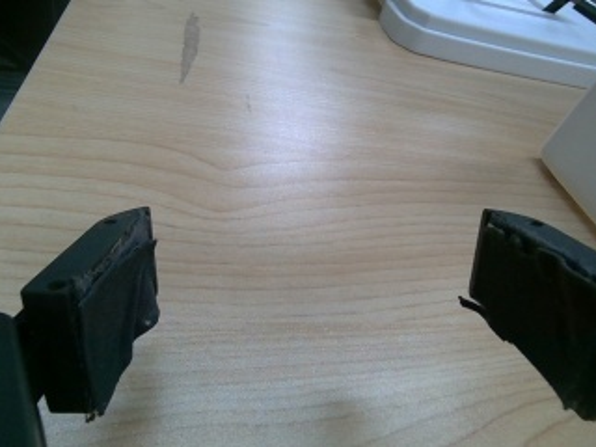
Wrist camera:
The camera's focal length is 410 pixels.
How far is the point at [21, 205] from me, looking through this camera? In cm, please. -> 14.6 cm.
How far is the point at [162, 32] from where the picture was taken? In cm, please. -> 26.4 cm.
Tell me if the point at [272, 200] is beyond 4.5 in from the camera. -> Yep.
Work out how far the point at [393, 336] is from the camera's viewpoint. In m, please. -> 0.151 m.
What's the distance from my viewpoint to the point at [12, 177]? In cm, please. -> 15.4 cm.
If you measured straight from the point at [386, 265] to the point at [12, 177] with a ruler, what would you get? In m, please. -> 0.157 m.
